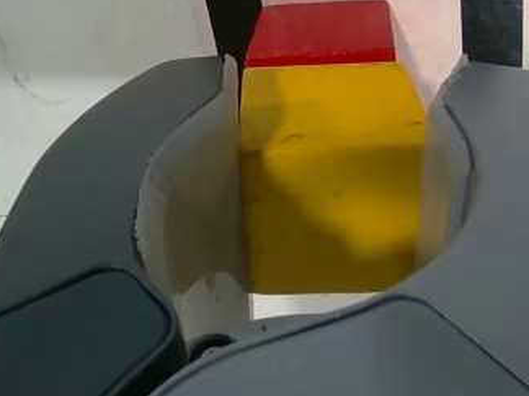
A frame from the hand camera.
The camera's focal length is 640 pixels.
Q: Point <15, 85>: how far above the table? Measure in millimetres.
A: approx. 0 millimeters
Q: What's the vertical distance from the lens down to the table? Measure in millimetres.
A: approx. 197 millimeters
